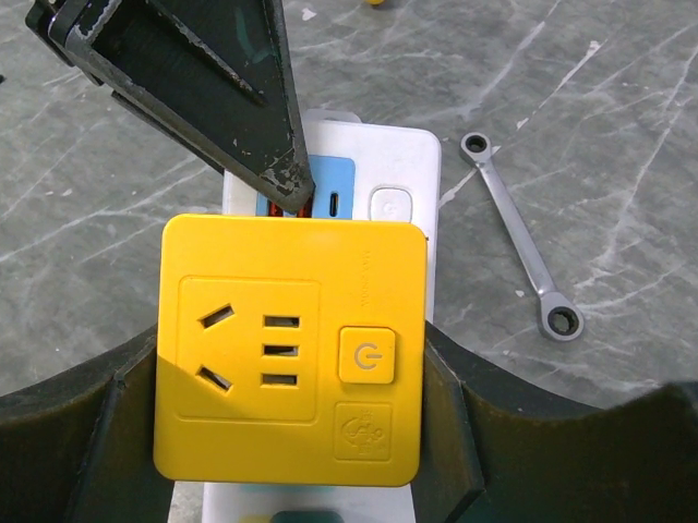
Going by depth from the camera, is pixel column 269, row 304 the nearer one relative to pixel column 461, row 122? Yes.
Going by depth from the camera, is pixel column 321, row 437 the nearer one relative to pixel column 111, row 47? Yes.
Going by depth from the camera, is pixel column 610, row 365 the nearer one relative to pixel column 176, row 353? No.
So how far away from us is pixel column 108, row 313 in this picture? 28.0 cm.
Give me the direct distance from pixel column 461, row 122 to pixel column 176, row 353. 27.1 cm.
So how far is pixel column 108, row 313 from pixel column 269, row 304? 22.4 cm.
